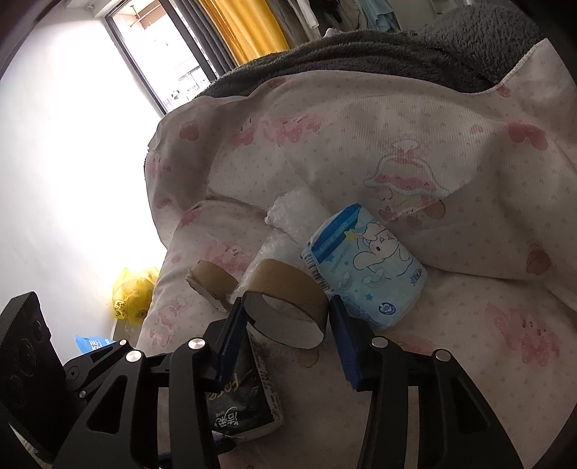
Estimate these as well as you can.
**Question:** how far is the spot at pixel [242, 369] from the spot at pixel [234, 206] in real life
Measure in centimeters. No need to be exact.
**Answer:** That's roughly 21 centimeters.

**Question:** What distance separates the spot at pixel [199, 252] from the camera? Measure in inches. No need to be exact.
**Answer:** Depth: 10 inches.

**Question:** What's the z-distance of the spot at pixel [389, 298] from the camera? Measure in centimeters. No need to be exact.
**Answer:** Roughly 12 centimeters from the viewpoint.

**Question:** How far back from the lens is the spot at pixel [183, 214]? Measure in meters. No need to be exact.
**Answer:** 0.35 meters from the camera.

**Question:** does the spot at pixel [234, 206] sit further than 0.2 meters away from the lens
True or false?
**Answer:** True.

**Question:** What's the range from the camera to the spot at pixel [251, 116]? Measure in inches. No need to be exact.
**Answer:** 9 inches.

